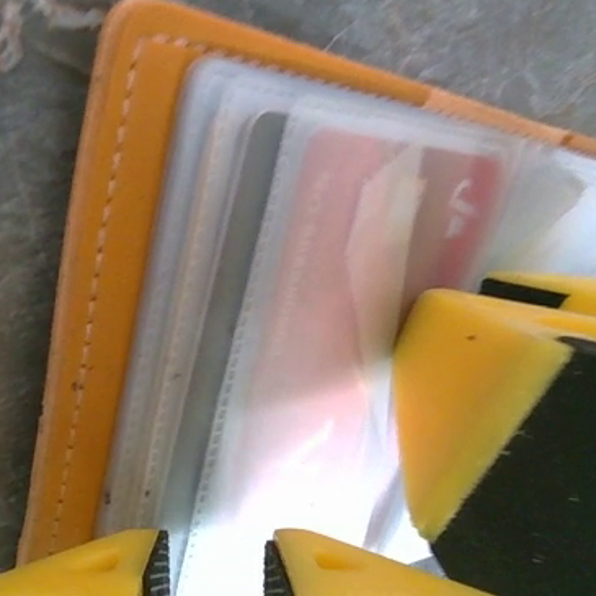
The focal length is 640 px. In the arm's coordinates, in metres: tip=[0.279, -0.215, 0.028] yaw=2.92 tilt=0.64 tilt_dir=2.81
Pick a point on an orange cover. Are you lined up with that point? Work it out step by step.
Orange cover: pixel (152, 40)
Going straight down, the gripper lands at: (175, 514)
Offset right in the picture ~ 0.003 m
Offset up in the picture ~ 0.068 m
Picture right, in the arm's axes = (cos(yaw), sin(yaw)) = (cos(2.92), sin(2.92)) = (-0.976, 0.220)
Picture up, in the arm's axes = (-sin(yaw), cos(yaw)) = (-0.220, -0.976)
Move = offset right * picture right + offset up * picture up = 0.003 * (-0.976, 0.220) + 0.068 * (-0.220, -0.976) = (-0.018, -0.066) m
Goal = tip + move = (0.279, -0.215) + (-0.018, -0.066) = (0.261, -0.281) m
Length of the move = sqrt((-0.018)**2 + (-0.066)**2) = 0.068 m
Lined up (within 0.02 m)? 0.068 >= 0.02, so no
